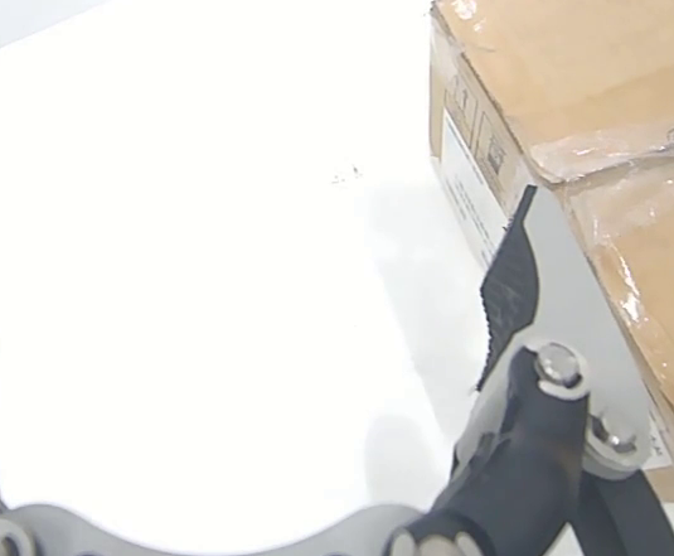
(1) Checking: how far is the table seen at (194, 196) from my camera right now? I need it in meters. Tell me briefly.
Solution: The camera is 0.468 m from the table seen at (194, 196).
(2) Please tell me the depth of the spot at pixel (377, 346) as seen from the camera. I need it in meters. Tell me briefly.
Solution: Somewhere near 0.423 m.
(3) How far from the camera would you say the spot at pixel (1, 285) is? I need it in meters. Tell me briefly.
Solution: About 0.462 m from the camera.
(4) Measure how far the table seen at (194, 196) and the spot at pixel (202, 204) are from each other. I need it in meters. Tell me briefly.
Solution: Approximately 0.010 m.
